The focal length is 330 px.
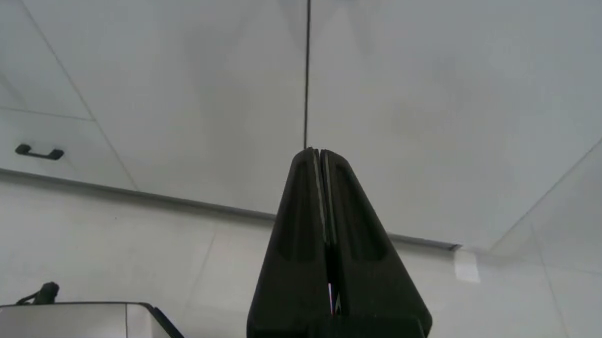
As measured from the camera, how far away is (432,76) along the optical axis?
415mm

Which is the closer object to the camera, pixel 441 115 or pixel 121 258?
pixel 441 115

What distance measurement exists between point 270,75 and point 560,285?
754 millimetres

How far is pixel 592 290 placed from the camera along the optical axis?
69.9 centimetres

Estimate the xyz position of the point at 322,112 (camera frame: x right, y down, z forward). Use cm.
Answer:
(3.2, -8.4, 48.9)

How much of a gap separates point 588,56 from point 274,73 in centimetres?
36.6

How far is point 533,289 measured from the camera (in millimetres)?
701

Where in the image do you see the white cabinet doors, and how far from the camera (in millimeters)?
(425, 100), 443 millimeters

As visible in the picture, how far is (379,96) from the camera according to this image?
1.475 feet

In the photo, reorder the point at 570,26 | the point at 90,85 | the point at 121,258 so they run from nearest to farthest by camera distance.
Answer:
the point at 570,26 < the point at 90,85 < the point at 121,258

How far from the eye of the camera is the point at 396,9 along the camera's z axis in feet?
1.180

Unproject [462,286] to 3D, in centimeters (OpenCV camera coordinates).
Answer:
(34.6, 25.2, 70.2)

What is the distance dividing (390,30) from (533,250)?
667 mm

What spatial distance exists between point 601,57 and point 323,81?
31.3 cm

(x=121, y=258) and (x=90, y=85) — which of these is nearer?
(x=90, y=85)

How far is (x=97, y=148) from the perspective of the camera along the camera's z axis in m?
0.658

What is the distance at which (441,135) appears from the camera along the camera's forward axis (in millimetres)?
483

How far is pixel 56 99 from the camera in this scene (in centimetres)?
56.9
